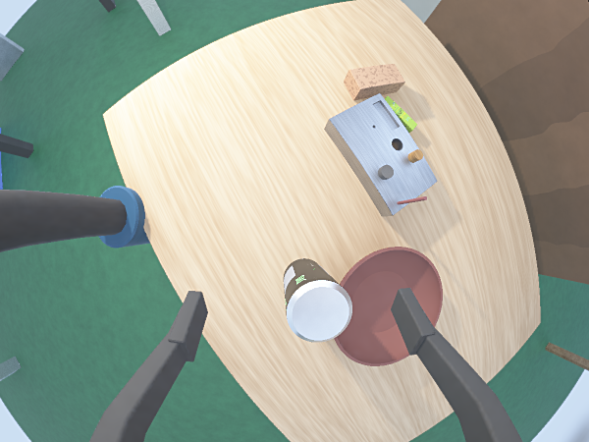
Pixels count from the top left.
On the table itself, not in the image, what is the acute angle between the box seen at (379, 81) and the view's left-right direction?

21 degrees

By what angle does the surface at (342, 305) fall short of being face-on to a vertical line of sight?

1 degree

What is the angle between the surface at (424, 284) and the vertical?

47 degrees

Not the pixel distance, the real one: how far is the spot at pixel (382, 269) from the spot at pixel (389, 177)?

12.2 centimeters

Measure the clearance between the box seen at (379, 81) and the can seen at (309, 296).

23.6 centimeters

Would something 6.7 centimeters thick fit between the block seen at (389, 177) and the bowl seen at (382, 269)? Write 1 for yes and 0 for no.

0

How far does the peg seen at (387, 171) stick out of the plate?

1.1 centimeters

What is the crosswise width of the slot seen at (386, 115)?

1.6 centimeters

